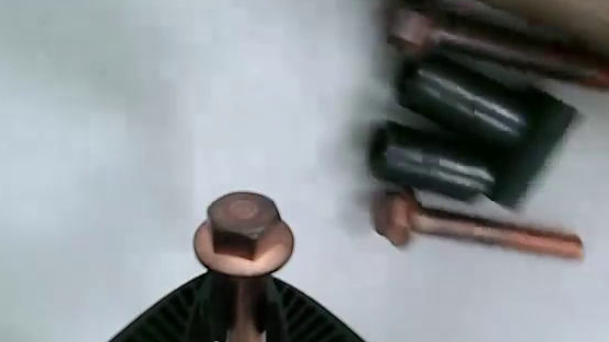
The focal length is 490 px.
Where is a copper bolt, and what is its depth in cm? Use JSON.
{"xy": [399, 213], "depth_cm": 16.6}
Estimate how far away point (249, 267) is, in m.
0.107
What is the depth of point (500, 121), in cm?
14.8
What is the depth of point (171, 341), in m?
0.104
